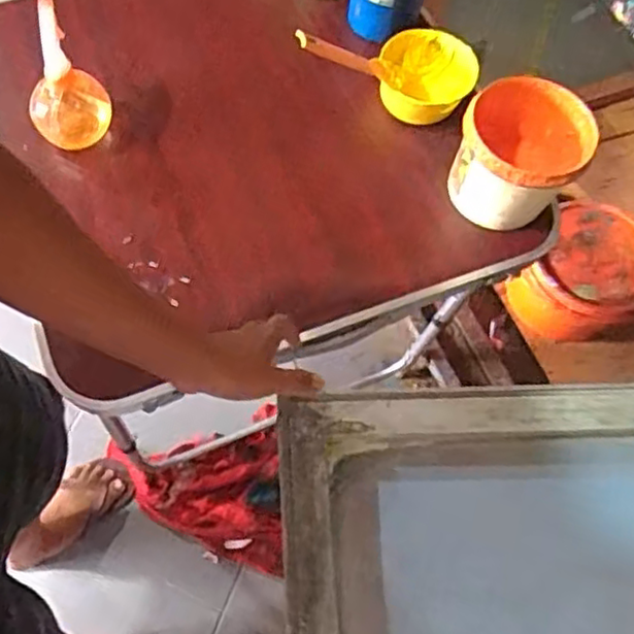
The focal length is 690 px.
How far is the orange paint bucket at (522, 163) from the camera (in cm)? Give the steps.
Edge pixels: (520, 75), (520, 228)
Real size ≈ 16.6 cm
Size in pixels = 228 - 75 = 153 px
Distance = focal length · real size / size in pixels = 690 · 16.6 / 153 = 74.9 cm
